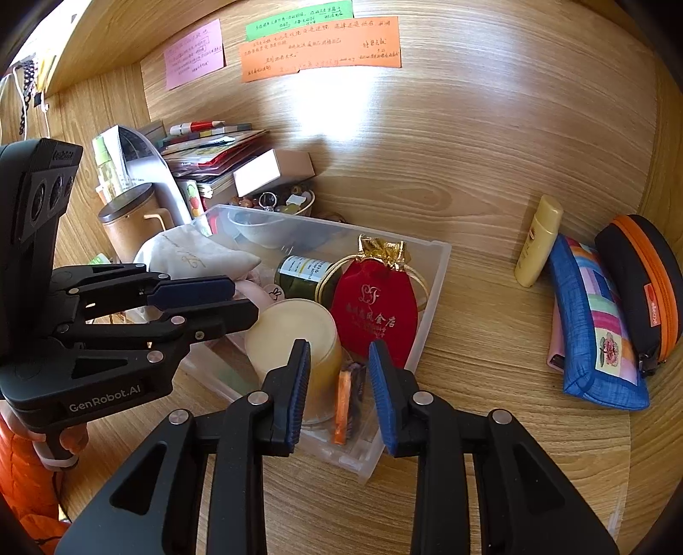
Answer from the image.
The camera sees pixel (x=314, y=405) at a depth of 147 millimeters.
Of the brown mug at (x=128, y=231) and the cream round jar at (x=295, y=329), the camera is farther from the brown mug.
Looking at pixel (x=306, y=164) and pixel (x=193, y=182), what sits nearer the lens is pixel (x=193, y=182).
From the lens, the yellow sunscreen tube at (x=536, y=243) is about 212 millimeters away.
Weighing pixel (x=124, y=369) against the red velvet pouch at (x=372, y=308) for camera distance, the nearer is pixel (x=124, y=369).
